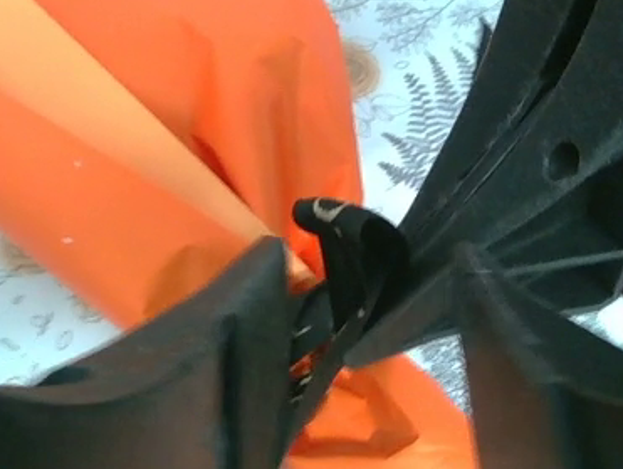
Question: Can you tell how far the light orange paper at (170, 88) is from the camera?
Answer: approx. 0.284 meters

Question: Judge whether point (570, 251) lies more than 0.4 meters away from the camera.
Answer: no

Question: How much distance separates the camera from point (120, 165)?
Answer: approx. 0.261 meters

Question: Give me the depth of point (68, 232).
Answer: approx. 0.257 meters

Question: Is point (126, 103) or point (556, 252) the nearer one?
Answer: point (556, 252)

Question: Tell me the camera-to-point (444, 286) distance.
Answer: approx. 0.166 meters

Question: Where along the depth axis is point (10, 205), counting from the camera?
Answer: approx. 0.260 meters

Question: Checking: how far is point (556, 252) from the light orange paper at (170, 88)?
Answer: approx. 0.184 meters

